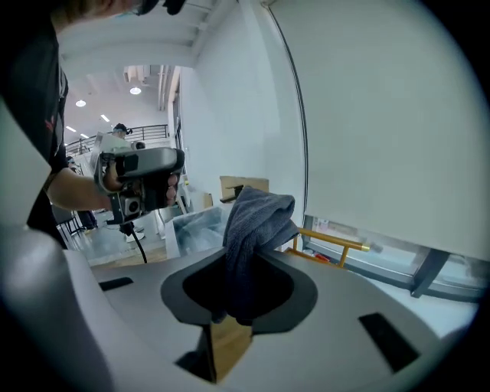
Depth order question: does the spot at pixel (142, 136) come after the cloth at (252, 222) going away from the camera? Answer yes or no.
yes
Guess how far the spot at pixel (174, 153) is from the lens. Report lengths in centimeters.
approx. 12.4 cm
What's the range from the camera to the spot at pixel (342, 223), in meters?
approx. 0.505 m
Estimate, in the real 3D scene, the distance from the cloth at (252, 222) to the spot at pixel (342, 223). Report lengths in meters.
approx. 0.682 m
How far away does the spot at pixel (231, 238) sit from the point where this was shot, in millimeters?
approx. 96 mm
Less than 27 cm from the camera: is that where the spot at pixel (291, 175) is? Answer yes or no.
no
